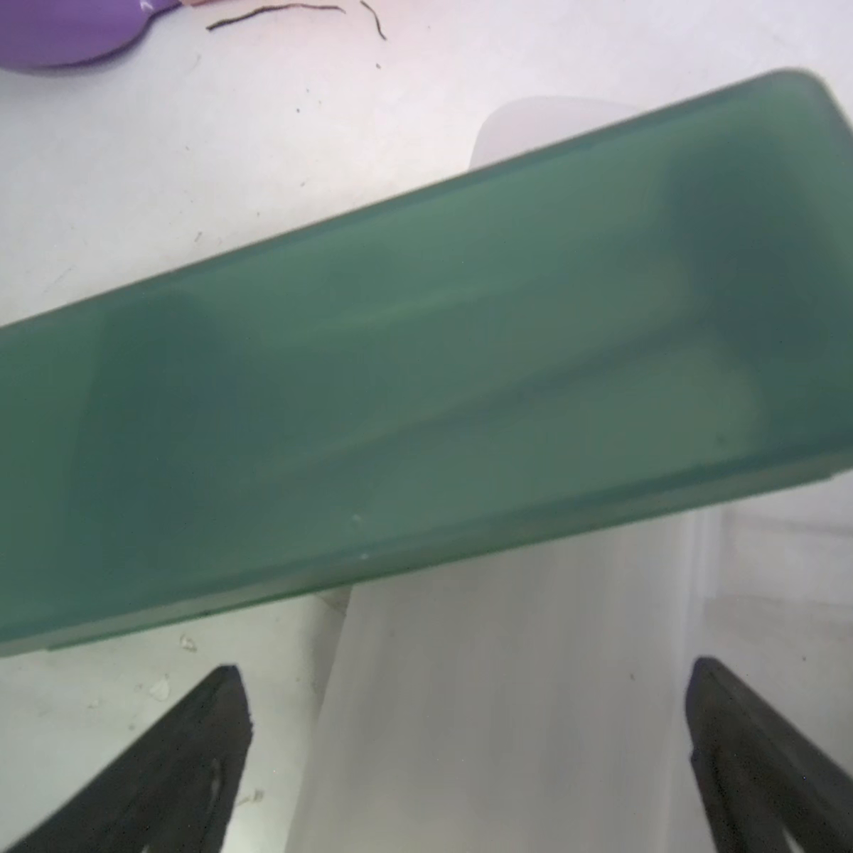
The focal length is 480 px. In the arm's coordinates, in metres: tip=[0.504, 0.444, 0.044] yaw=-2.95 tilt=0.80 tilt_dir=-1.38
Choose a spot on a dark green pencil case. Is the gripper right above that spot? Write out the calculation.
Dark green pencil case: at (413, 369)
Spot straight below the gripper: (460, 675)
Offset right in the image ≈ -0.009 m
Offset up in the image ≈ 0.055 m
Image right, in the arm's axes = (cos(yaw), sin(yaw)) = (cos(-2.95), sin(-2.95)) = (-0.982, -0.190)
Image up, in the arm's axes = (-sin(yaw), cos(yaw)) = (0.190, -0.982)
Move = offset right * image right + offset up * image up = -0.009 * (-0.982, -0.190) + 0.055 * (0.190, -0.982) = (0.019, -0.052) m
Target = tip + move = (0.504, 0.444) + (0.019, -0.052) = (0.523, 0.392) m
Distance to move = sqrt(0.019^2 + (-0.052)^2) = 0.055 m
Lined up (within 0.02 m)? 0.055 >= 0.02, so no
